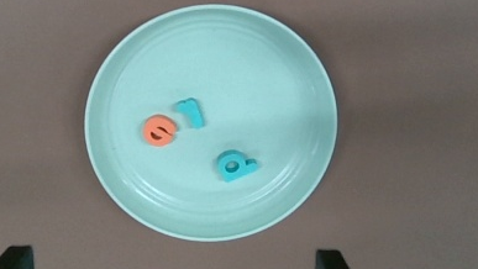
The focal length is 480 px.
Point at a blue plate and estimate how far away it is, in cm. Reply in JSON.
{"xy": [261, 89], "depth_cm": 39.2}
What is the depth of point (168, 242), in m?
0.432
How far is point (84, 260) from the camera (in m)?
0.435
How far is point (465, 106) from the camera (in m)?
0.404
